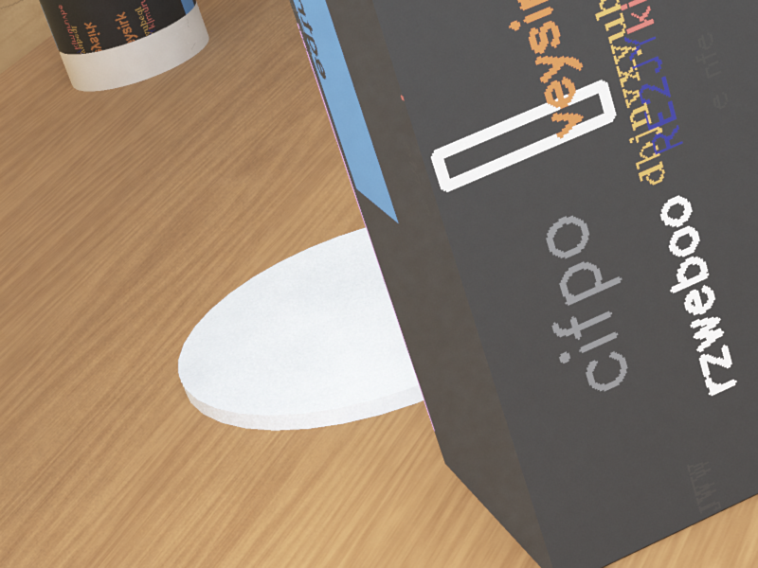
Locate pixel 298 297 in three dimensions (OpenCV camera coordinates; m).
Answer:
(-0.020, 0.003, 0.507)

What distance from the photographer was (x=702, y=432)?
363mm

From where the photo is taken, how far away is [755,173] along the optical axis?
35.1 centimetres

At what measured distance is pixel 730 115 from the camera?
1.133 feet

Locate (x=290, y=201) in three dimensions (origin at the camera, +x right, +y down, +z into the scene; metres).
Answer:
(-0.026, -0.024, 0.582)

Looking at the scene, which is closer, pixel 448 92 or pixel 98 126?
pixel 448 92

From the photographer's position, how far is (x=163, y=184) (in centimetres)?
62.9

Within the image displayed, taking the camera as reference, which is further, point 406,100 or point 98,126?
point 98,126

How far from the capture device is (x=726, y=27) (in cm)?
34.0

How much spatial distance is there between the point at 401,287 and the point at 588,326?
4.9 centimetres

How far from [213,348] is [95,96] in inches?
10.48

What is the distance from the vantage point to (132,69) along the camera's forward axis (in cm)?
73.6

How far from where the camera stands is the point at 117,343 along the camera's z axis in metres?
0.527

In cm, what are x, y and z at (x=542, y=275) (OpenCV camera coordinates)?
(2.8, -0.1, 34.3)

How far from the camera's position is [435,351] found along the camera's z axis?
0.381m

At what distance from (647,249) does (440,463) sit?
9.0 centimetres

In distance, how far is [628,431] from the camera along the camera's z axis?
358mm

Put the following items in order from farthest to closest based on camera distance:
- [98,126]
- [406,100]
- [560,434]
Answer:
[98,126] → [560,434] → [406,100]

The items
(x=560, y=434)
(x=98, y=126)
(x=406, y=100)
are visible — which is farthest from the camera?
(x=98, y=126)

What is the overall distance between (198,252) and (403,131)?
24.1 centimetres

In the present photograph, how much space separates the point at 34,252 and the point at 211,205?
5.7 centimetres

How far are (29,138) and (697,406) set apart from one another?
1.329 feet
